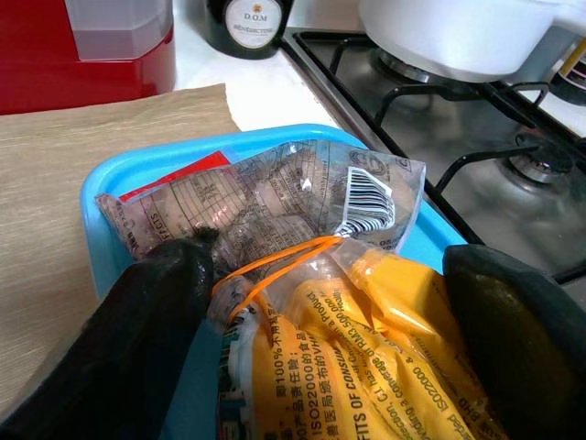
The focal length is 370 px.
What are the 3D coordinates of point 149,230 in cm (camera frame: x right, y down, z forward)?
(-4.7, 0.3, 11.9)

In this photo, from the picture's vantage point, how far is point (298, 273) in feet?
0.306

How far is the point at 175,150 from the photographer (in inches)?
8.90

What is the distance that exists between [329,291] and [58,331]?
0.142 m

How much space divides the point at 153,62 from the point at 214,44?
13.2 cm

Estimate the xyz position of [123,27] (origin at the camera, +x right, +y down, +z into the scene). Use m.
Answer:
(-0.109, -0.122, 0.234)

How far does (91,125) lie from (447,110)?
321 mm

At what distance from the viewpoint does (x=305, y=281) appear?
9.1 centimetres

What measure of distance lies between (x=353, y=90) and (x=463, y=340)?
13.07 inches

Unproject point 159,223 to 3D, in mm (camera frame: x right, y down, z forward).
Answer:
(-43, 1, 118)

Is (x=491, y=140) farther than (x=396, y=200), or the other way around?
(x=491, y=140)

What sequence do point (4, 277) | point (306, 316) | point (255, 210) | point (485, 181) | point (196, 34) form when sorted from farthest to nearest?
point (196, 34), point (485, 181), point (4, 277), point (255, 210), point (306, 316)

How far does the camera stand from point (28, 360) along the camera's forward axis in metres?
0.158

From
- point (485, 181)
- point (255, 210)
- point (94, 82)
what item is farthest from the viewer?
point (485, 181)

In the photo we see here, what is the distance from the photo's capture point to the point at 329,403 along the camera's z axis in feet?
0.226

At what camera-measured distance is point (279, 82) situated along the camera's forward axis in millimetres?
371

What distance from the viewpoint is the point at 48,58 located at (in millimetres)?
223

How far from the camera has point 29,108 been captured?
0.783 ft

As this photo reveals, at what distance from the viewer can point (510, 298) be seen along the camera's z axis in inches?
2.79

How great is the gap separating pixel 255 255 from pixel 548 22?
0.379 meters

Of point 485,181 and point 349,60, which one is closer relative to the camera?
point 485,181
